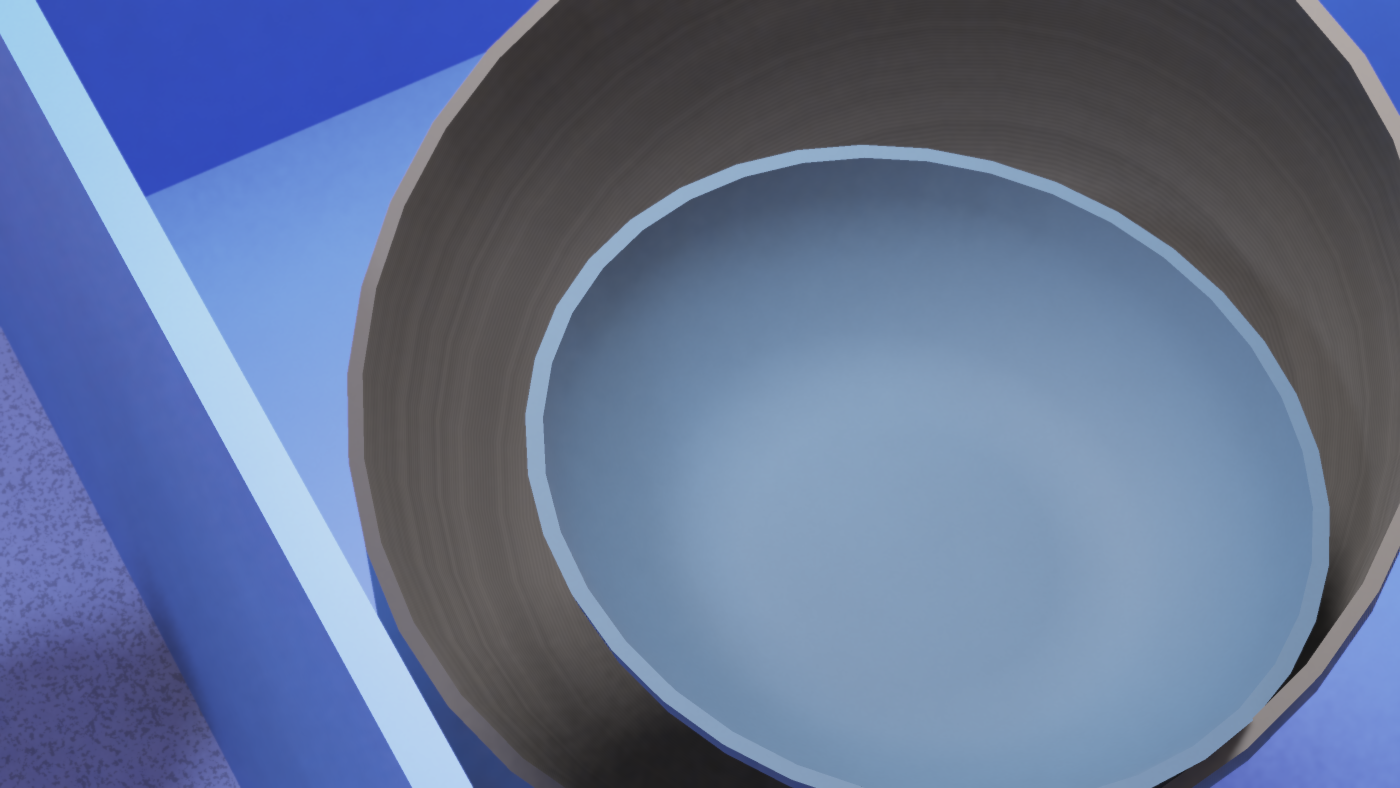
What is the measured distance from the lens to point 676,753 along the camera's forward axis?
2.388ft

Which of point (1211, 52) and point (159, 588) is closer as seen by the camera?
point (1211, 52)

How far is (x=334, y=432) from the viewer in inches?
35.40

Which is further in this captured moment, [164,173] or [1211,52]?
[164,173]

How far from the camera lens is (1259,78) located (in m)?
0.728

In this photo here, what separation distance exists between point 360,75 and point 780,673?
30.2 centimetres

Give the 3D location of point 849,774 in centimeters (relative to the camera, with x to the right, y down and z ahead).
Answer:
(2.5, 6.3, 65.9)

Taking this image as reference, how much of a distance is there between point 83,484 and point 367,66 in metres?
0.123

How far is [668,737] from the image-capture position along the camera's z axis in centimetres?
73.1

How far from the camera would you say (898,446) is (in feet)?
2.337

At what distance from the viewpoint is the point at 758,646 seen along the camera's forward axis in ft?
2.237

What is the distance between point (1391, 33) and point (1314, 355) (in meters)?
0.165

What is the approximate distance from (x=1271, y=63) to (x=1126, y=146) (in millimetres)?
43

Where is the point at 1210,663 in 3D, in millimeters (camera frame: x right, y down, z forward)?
(87, 46, 680)

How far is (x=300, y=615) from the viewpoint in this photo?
2.115ft

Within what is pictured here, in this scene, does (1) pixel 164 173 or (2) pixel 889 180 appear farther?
(1) pixel 164 173

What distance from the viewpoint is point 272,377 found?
90.7 cm
